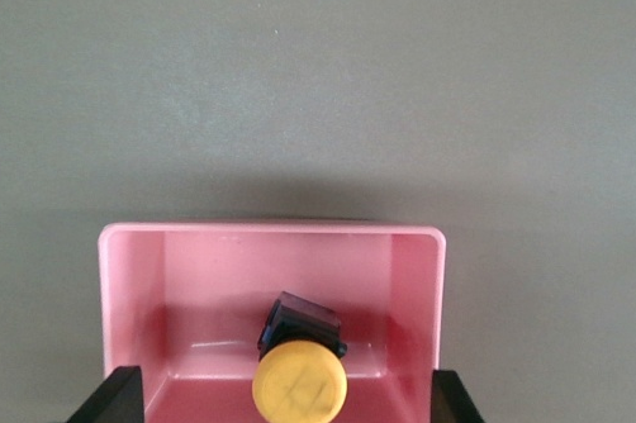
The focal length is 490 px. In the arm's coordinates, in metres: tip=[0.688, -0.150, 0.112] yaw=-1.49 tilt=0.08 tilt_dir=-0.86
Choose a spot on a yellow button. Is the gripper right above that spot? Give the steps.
Yellow button: pixel (299, 381)
Where the gripper would land: (290, 316)
Offset right in the image ≈ 0.004 m
Offset up in the image ≈ -0.016 m
Image right, in the arm's axes = (cos(yaw), sin(yaw)) = (cos(-1.49), sin(-1.49)) = (0.081, -0.997)
Image up, in the arm's axes = (-sin(yaw), cos(yaw)) = (0.997, 0.081)
Move = offset right · image right + offset up · image up = 0.004 · (0.081, -0.997) + (-0.016) · (0.997, 0.081) = (-0.016, -0.005) m
New position = tip + move = (0.688, -0.150) + (-0.016, -0.005) = (0.672, -0.155) m
Length of the move = √((-0.016)² + (-0.005)²) = 0.017 m
Lined up (within 0.02 m)? 0.017 < 0.02, so yes
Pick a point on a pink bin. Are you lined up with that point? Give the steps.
Pink bin: pixel (189, 289)
Where the gripper would land: (290, 316)
Offset right in the image ≈ -0.057 m
Offset up in the image ≈ 0.004 m
Image right, in the arm's axes = (cos(yaw), sin(yaw)) = (cos(-1.49), sin(-1.49)) = (0.081, -0.997)
Image up, in the arm's axes = (-sin(yaw), cos(yaw)) = (0.997, 0.081)
Move = offset right · image right + offset up · image up = -0.057 · (0.081, -0.997) + 0.004 · (0.997, 0.081) = (-0.001, 0.057) m
New position = tip + move = (0.688, -0.150) + (-0.001, 0.057) = (0.687, -0.093) m
Length of the move = √((-0.001)² + 0.057²) = 0.057 m
Lined up (within 0.02 m)? 0.057 ≥ 0.02, so no
